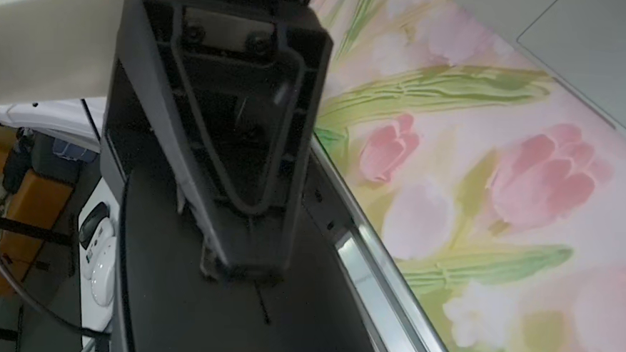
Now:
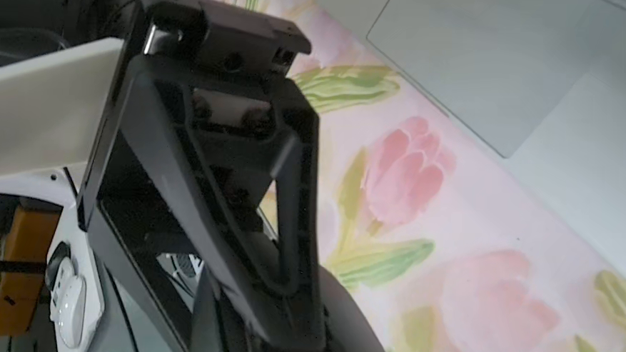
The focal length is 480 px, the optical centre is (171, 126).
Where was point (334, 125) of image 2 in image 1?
[460, 123]
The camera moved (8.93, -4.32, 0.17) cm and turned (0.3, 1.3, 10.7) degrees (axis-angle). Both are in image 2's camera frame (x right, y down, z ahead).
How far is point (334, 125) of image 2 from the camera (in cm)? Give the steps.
Match in image 1: (460, 123)
Lens distortion: small
With the camera's turn undone = (460, 123) rotated by (-0.3, -1.3, -10.7) degrees = (440, 74)
Disparity in x = 440 - 334 = 106 px
Pixels from centre = 440 - 171 = 269 px
Depth = (focal length × move right - pixels from centre × move ahead) / disparity = (480 × 8.93 - 269 × 0.17) / 106 = (4286.4 - 45.73) / 106 = 4240.67 / 106 = 40.0 cm
